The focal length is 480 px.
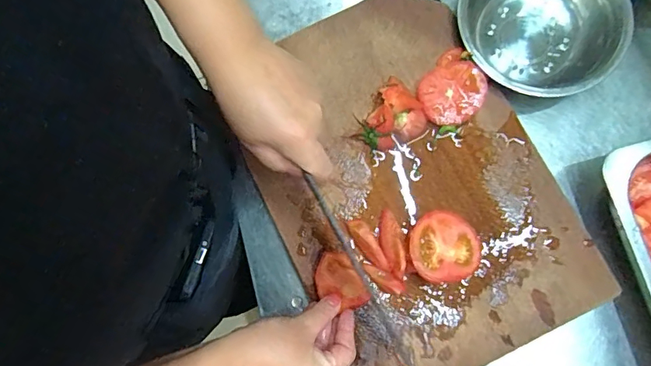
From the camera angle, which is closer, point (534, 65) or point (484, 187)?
point (484, 187)

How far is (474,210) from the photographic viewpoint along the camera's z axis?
491mm

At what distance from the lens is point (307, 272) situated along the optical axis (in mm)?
486

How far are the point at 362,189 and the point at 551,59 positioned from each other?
0.881 feet

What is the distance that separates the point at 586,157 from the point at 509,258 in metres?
0.15

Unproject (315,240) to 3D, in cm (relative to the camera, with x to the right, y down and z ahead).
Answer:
(-1.0, 5.9, 49.0)

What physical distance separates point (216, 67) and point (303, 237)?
20.9cm

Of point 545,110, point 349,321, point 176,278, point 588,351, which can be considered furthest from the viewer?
point 545,110

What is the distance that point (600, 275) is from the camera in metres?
0.47

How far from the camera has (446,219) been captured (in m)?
0.46

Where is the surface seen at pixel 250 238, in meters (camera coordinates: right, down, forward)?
(-0.083, 0.061, 0.525)

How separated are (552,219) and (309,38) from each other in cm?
32.2

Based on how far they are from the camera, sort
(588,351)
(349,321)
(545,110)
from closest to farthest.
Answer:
(349,321) < (588,351) < (545,110)

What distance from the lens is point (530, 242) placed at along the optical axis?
0.48 meters

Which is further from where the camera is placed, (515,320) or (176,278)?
(515,320)

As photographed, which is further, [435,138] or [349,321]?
[435,138]

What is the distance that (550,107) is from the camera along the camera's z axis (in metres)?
0.54

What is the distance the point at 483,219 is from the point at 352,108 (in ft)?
0.59

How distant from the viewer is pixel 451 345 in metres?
0.46

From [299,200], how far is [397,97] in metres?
0.15

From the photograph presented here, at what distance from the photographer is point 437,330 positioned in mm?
467

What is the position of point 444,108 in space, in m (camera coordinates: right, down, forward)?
(0.123, -0.077, 0.495)

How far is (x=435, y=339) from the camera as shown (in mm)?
466
